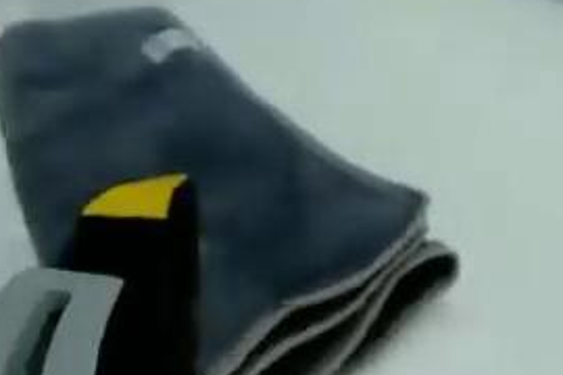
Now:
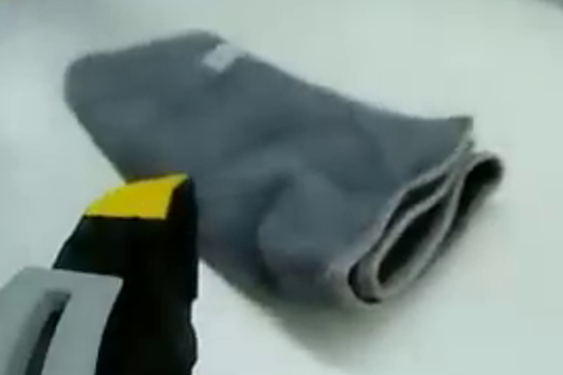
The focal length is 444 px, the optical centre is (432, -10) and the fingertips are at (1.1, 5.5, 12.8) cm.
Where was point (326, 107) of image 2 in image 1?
[263, 138]
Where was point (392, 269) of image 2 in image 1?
out of view
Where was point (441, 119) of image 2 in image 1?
[394, 184]
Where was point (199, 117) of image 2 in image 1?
[114, 124]
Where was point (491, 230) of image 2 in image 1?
[433, 330]
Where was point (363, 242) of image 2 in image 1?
[228, 360]
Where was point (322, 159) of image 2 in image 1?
[236, 207]
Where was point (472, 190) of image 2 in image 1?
[408, 295]
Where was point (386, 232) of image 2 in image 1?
[258, 353]
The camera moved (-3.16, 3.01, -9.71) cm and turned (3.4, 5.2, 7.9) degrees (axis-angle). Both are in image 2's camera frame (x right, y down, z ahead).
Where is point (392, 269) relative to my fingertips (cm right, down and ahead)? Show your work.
Same point in image 1: out of view, so can't triangulate
Depth: about 18.9 cm
Right of the camera: about -2.0 cm
Down from the camera: about 13.9 cm
From the fingertips = (right, down, depth) - fingertips = (-2.0, 13.9, 18.9) - (1.1, 5.5, 12.8) = (-3.1, 8.4, 6.1) cm
Would closing now pinch that exact spot? no
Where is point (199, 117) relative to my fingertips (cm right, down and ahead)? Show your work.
Same point in image 1: (114, 124)
Lens distortion: too large to triangulate
Depth: about 28.3 cm
Right of the camera: about -17.0 cm
Down from the camera: about 9.3 cm
From the fingertips = (right, down, depth) - fingertips = (-17.0, 9.3, 28.3) - (1.1, 5.5, 12.8) = (-18.1, 3.8, 15.5) cm
Would closing now pinch that exact spot? no
